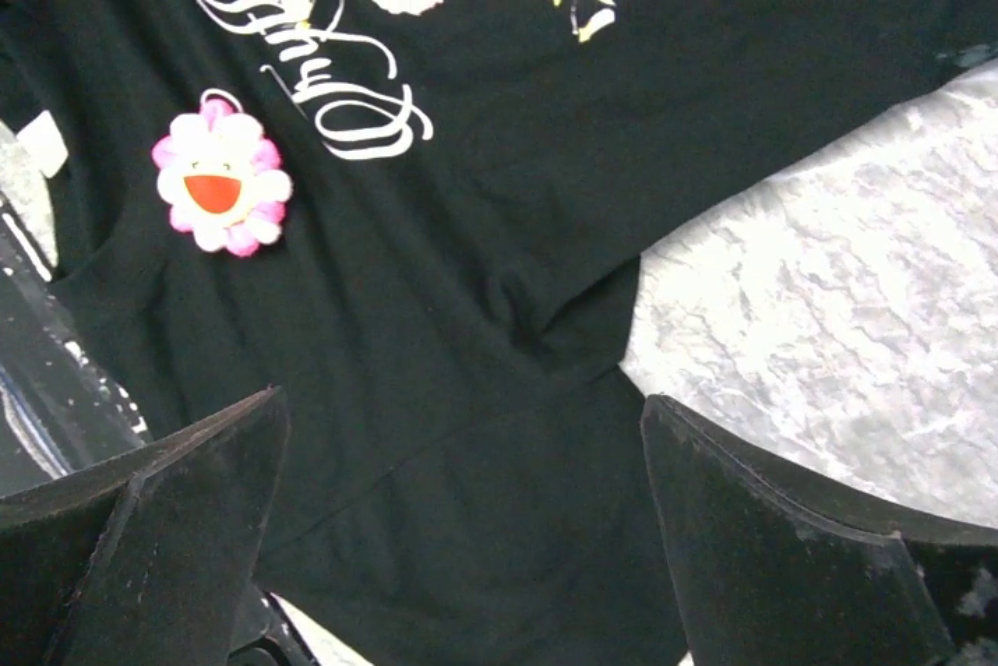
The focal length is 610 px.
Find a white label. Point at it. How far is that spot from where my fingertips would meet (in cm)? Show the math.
Where the fingertips would meet: at (462, 408), depth ≈ 14.9 cm
White label: at (41, 138), depth ≈ 30.2 cm
Ahead = object depth − fingertip depth = 30.2 − 14.9 = 15.3 cm
Right of the fingertips ≈ -21.9 cm
Down from the fingertips ≈ -11.6 cm
Total distance = √(ahead² + right² + down²) = √(15.3² + (-21.9)² + (-11.6)²) = 29.1 cm
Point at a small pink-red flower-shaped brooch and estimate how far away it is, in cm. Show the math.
Position in the image: (225, 189)
Edges: (172, 123), (273, 242)
Size in the image = √((273 − 172)² + (242 − 123)²) = 156 px
Physical size ≈ 6.9 cm
Distance = focal length × physical size / size in the image = 610 × 6.9 / 156 = 27.0 cm
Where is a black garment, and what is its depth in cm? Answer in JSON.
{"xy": [432, 307], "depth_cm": 28.0}
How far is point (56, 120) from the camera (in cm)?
29.1
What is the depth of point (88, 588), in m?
0.076
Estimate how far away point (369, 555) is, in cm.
31.7
